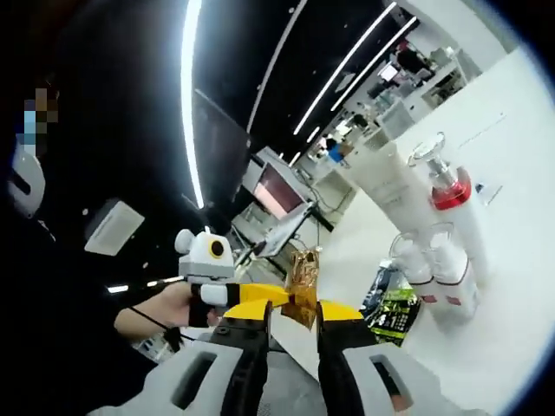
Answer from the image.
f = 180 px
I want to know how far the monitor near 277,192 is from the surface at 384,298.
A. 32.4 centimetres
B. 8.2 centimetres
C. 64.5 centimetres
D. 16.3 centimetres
C.
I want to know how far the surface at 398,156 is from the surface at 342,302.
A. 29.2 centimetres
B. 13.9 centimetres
A.
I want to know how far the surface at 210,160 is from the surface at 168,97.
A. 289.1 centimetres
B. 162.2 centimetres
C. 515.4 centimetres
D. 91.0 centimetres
B.
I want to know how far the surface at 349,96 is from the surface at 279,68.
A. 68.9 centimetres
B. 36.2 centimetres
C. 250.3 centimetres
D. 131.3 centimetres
C.
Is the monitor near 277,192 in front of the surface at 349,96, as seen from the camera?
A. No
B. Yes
B.
